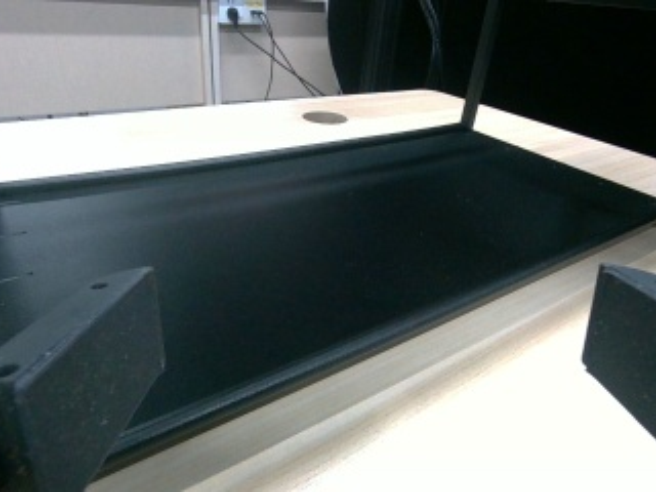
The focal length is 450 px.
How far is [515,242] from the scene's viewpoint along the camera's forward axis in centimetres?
23.4

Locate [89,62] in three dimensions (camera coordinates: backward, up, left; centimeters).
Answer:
(-128.6, 52.8, 68.6)

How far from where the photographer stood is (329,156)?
321 millimetres

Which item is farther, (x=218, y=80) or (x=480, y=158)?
(x=218, y=80)

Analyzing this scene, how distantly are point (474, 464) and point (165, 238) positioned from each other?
0.515ft

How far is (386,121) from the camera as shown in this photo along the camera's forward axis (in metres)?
0.430

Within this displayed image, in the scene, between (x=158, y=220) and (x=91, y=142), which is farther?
(x=91, y=142)

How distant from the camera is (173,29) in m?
1.358

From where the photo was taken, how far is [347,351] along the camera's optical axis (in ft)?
0.506

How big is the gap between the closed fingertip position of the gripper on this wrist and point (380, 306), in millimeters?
68

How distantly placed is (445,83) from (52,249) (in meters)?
1.193

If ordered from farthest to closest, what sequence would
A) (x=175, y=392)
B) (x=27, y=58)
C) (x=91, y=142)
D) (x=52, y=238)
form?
(x=27, y=58)
(x=91, y=142)
(x=52, y=238)
(x=175, y=392)

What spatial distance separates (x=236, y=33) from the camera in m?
1.487

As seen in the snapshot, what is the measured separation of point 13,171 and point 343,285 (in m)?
0.224

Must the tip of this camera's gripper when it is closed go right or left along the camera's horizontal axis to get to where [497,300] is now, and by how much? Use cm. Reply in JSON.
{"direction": "right", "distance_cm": 6.5}

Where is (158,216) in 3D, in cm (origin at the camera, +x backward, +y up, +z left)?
(-22.5, 1.5, 8.5)

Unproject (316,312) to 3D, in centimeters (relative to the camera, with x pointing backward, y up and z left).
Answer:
(-17.2, -2.6, 0.4)

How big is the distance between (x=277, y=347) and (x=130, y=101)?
1461 millimetres

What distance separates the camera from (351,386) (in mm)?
150

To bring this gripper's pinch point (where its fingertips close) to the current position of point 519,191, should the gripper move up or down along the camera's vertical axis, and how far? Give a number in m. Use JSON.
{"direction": "up", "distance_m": 0.044}

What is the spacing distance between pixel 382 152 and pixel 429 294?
0.178m

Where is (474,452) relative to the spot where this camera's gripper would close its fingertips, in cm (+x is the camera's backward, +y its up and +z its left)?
(-1.8, -5.4, -3.2)

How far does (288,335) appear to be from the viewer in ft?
0.525

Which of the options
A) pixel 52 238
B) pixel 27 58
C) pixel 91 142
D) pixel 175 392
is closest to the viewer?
pixel 175 392

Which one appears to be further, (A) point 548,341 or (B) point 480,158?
(B) point 480,158

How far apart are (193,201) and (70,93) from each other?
1325 mm

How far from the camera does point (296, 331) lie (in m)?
0.162
